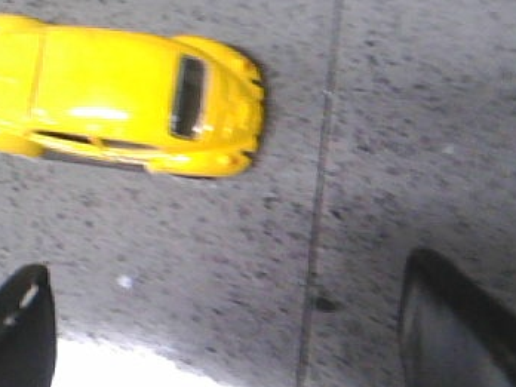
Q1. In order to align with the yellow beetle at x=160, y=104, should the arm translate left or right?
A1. left

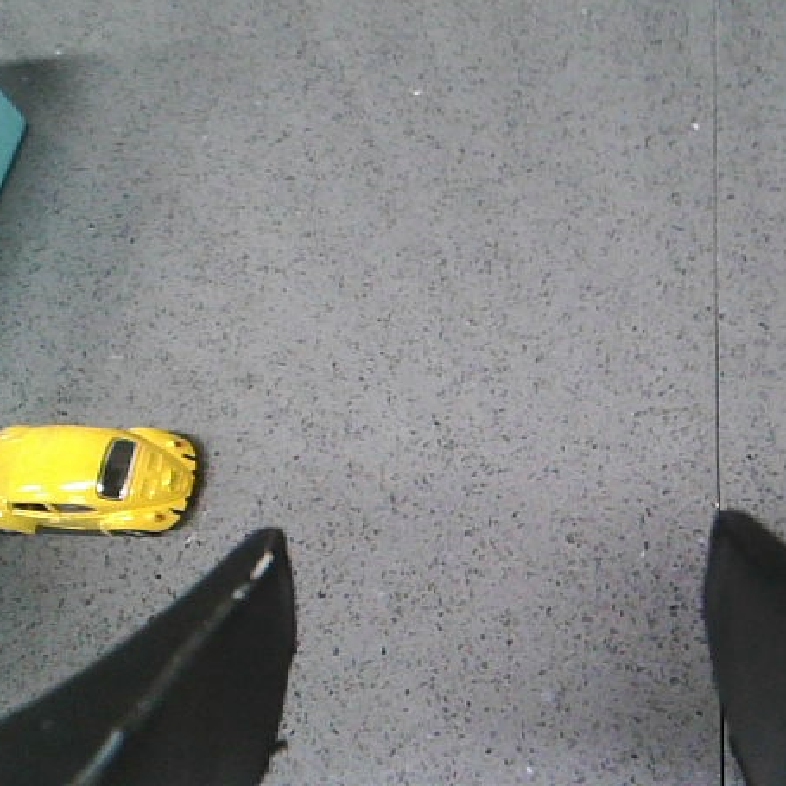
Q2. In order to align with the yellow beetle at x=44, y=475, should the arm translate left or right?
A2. left

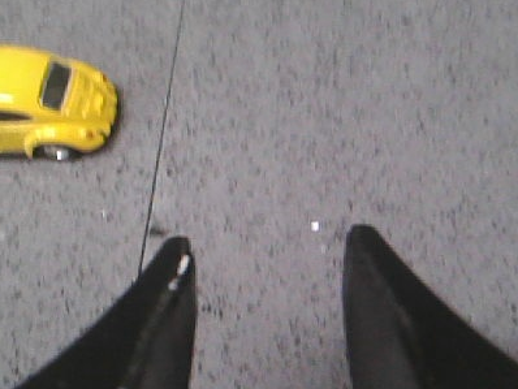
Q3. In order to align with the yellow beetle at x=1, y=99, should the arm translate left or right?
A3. left

